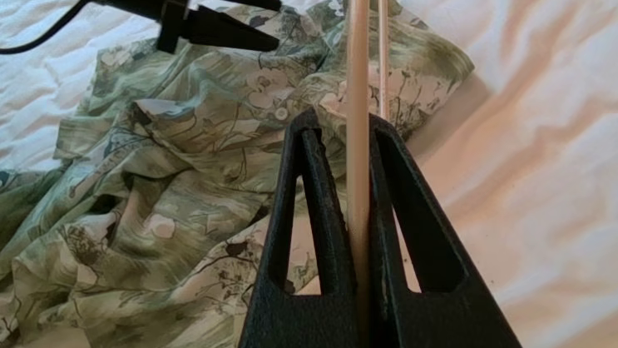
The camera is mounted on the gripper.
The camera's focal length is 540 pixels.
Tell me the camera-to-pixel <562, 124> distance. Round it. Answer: About 0.39 meters from the camera.
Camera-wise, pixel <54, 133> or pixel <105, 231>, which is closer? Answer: Pixel <105, 231> is nearer.
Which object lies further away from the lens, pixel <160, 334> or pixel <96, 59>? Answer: Pixel <96, 59> is farther.
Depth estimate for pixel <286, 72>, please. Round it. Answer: Its depth is about 0.51 meters.
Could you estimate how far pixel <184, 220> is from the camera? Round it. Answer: Roughly 0.44 meters from the viewpoint.
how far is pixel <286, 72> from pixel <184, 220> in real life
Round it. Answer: The distance is about 0.17 meters.
